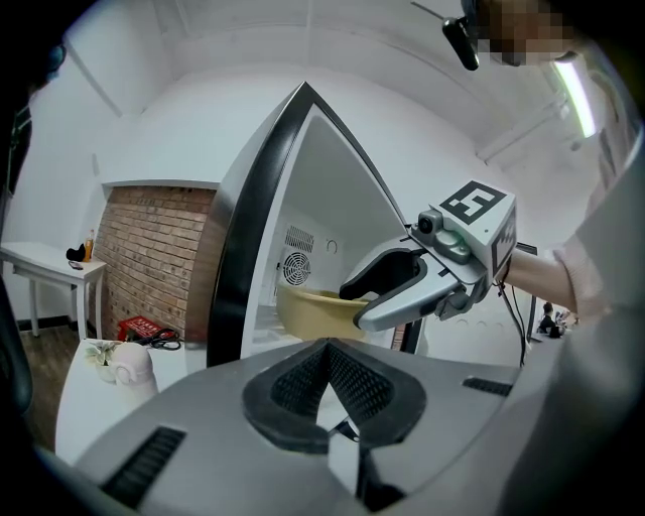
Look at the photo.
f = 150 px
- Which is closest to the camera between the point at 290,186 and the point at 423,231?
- The point at 423,231
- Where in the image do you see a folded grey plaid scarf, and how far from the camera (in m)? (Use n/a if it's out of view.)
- n/a
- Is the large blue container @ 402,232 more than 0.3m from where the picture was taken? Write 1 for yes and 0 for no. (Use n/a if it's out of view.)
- n/a
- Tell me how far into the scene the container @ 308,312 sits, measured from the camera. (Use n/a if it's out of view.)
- 0.147m
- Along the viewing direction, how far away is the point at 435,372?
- 0.046m
